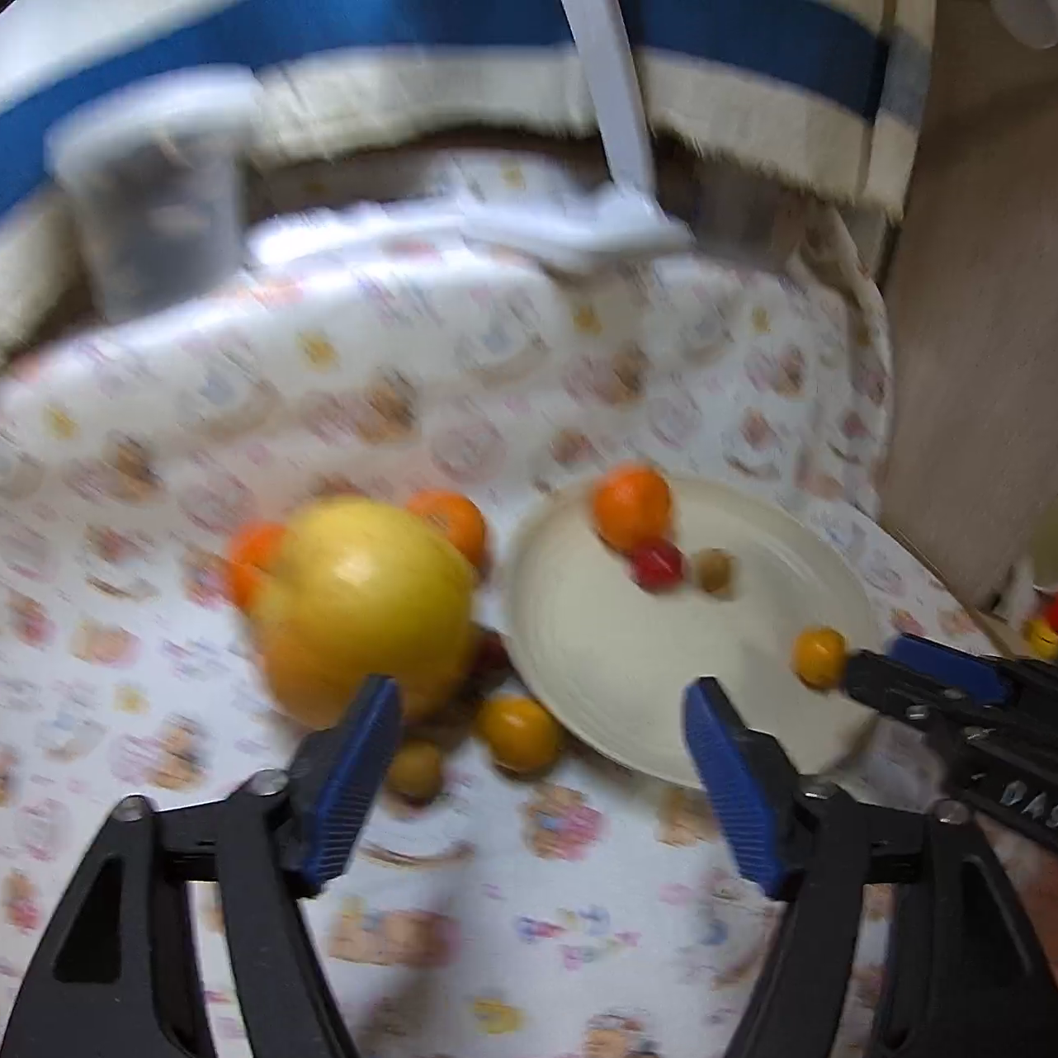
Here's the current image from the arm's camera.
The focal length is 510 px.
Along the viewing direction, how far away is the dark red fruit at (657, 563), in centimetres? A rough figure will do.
approx. 25 cm
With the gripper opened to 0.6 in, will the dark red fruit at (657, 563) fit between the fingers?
no
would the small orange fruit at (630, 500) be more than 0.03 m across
yes
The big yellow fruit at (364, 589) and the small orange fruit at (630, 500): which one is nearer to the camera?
the big yellow fruit
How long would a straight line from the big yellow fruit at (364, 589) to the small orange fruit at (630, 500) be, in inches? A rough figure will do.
approx. 6 in
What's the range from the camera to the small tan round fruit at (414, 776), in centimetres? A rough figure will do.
approx. 17 cm
